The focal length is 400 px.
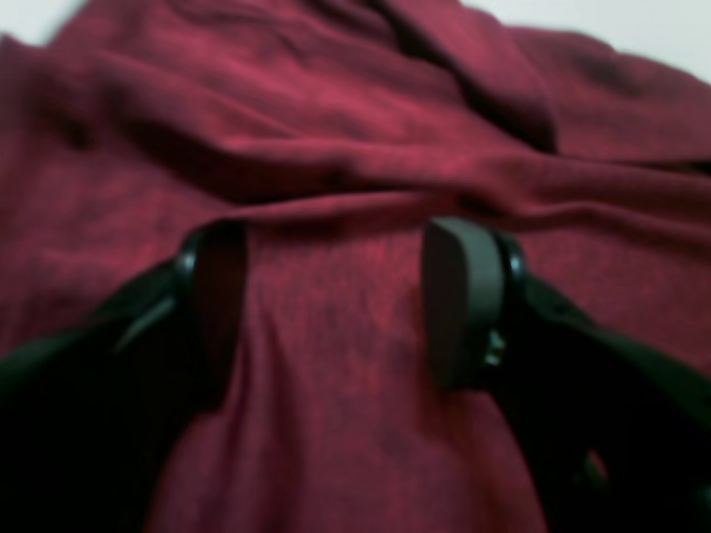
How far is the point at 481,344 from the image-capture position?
0.085m

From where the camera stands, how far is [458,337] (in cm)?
8.6

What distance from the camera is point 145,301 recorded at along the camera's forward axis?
74mm

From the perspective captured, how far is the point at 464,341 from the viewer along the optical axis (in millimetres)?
85
